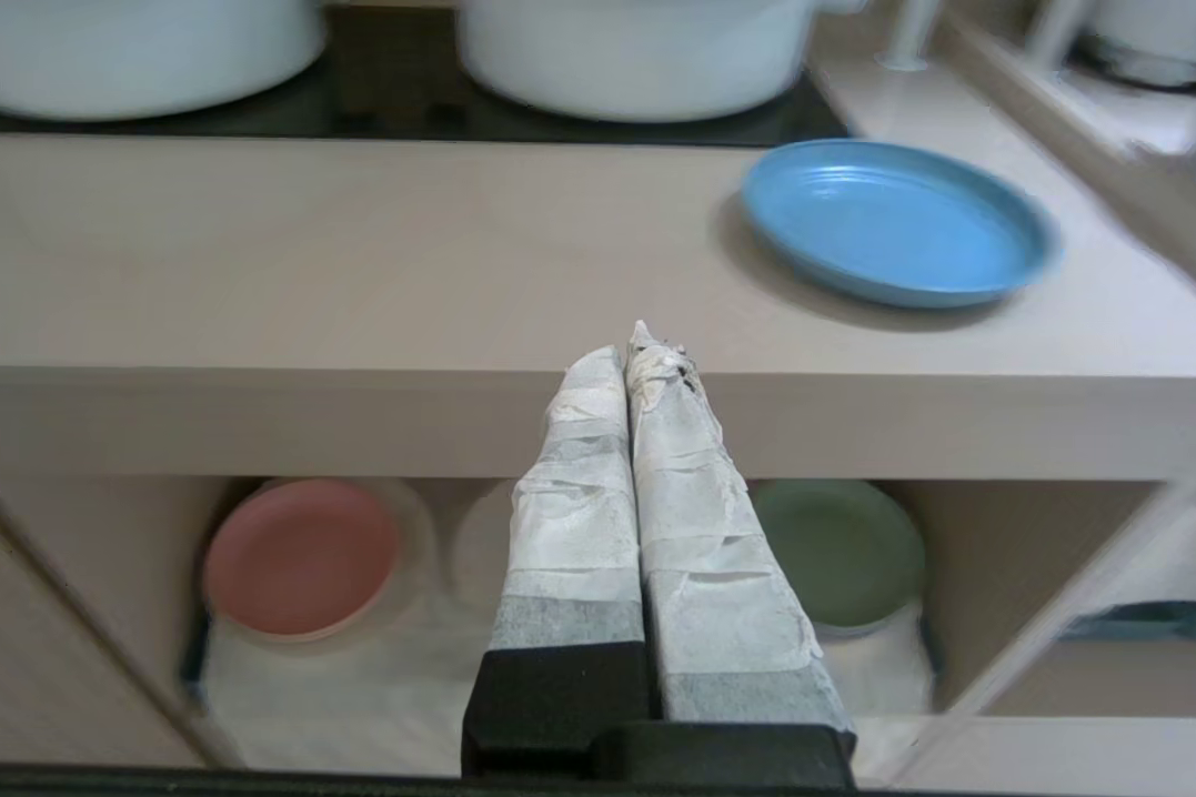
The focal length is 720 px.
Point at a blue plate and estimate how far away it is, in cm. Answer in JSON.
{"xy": [896, 220], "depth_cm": 48.7}
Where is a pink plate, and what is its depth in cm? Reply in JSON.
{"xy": [301, 555], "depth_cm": 75.4}
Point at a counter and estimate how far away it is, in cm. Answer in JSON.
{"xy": [295, 289], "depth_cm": 41.5}
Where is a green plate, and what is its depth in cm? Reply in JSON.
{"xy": [841, 551], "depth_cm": 76.1}
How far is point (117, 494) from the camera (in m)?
0.591
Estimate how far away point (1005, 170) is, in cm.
55.1
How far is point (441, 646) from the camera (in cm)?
70.8
